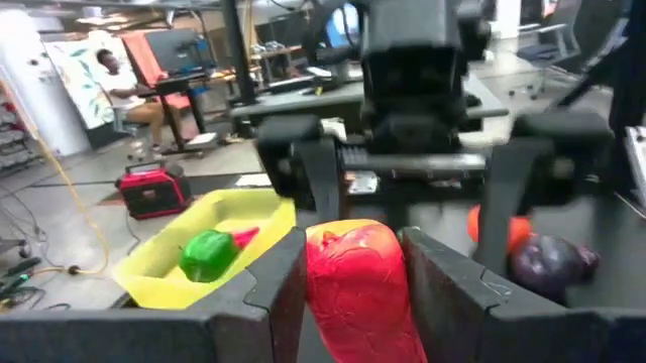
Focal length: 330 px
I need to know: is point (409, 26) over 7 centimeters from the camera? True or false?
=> true
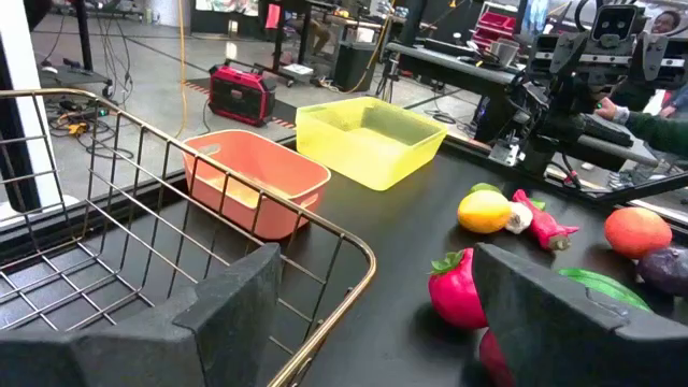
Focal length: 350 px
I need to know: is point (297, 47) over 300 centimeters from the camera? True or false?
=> true
